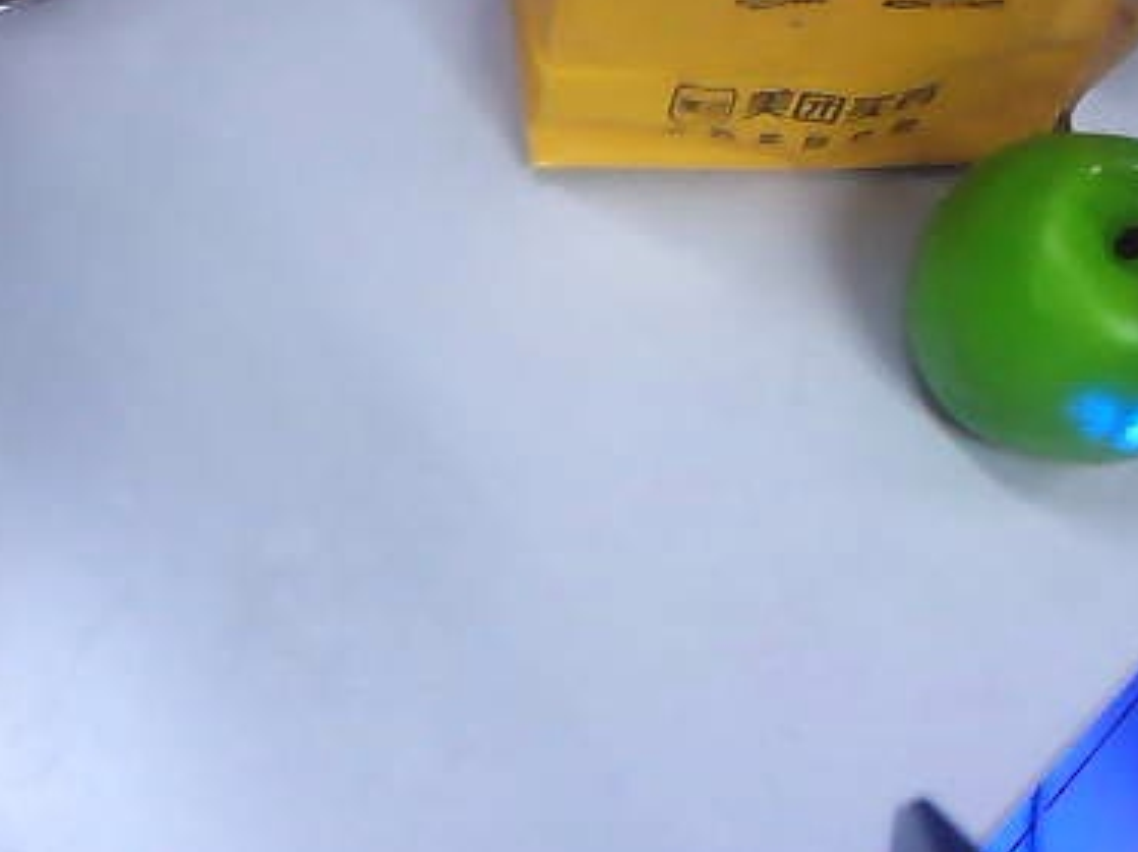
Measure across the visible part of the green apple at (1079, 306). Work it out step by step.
Actual size ≈ 7.7 cm
Endpoints: (1039, 452), (1127, 138)
Apparent size = √((1127 − 1039)² + (452 − 138)²) = 326 px
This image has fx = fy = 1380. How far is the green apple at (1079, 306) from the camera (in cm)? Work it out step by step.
Distance = focal length × actual size ÷ apparent size = 1380 × 7.7 ÷ 326 = 32.6 cm
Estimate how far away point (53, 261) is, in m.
0.372
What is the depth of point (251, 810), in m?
0.303
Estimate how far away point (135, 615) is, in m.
0.324
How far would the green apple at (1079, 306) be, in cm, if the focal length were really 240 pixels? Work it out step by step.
Distance = focal length × actual size ÷ apparent size = 240 × 7.7 ÷ 326 = 5.7 cm
